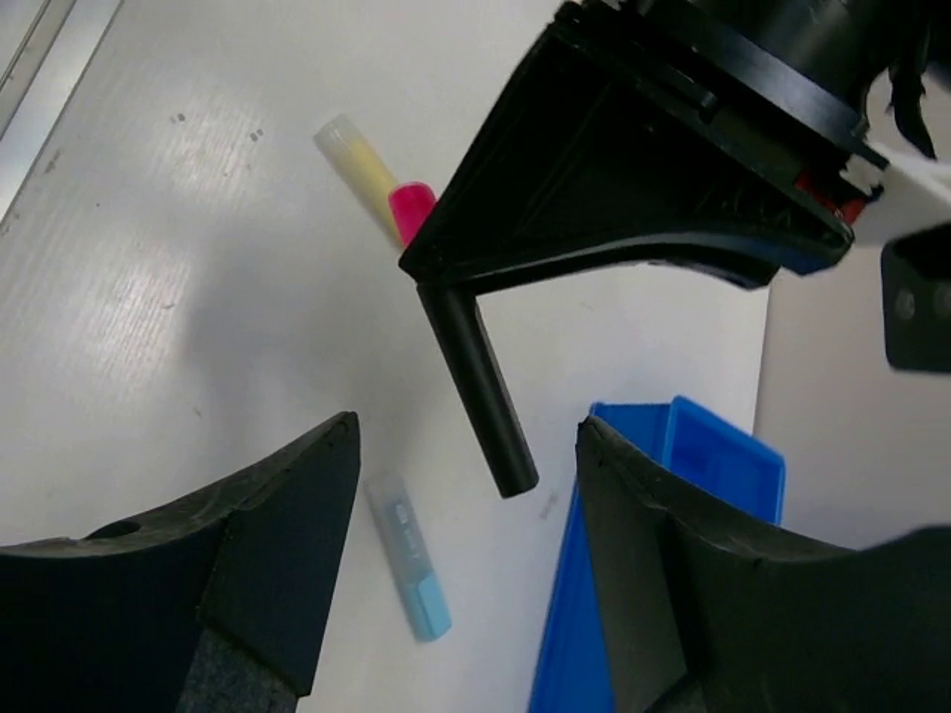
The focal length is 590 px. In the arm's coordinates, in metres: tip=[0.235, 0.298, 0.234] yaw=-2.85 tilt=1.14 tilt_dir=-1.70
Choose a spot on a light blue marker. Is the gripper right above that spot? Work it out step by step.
Light blue marker: at (409, 557)
Going straight down, the gripper lands at: (214, 419)
Error right in the picture ~ 0.118 m
Error up in the picture ~ -0.089 m
Picture right, in the arm's axes = (cos(yaw), sin(yaw)) = (cos(-2.85), sin(-2.85)) = (-0.958, -0.287)
Picture up, in the arm's axes = (-sin(yaw), cos(yaw)) = (0.287, -0.958)
Move = error right * picture right + error up * picture up = 0.118 * (-0.958, -0.287) + (-0.089) * (0.287, -0.958) = (-0.139, 0.051) m
New position = tip + move = (0.235, 0.298) + (-0.139, 0.051) = (0.096, 0.349) m
Length of the move = sqrt((-0.139)**2 + 0.051**2) = 0.148 m
Lined up (within 0.02 m)? 0.148 >= 0.02, so no
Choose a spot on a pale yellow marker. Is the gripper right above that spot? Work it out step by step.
Pale yellow marker: at (357, 171)
Going straight down, the gripper lands at: (214, 419)
Error right in the picture ~ 0.077 m
Error up in the picture ~ 0.158 m
Picture right, in the arm's axes = (cos(yaw), sin(yaw)) = (cos(-2.85), sin(-2.85)) = (-0.958, -0.287)
Picture up, in the arm's axes = (-sin(yaw), cos(yaw)) = (0.287, -0.958)
Move = error right * picture right + error up * picture up = 0.077 * (-0.958, -0.287) + 0.158 * (0.287, -0.958) = (-0.028, -0.173) m
New position = tip + move = (0.235, 0.298) + (-0.028, -0.173) = (0.207, 0.125) m
Length of the move = sqrt((-0.028)**2 + (-0.173)**2) = 0.175 m
Lined up (within 0.02 m)? 0.175 >= 0.02, so no
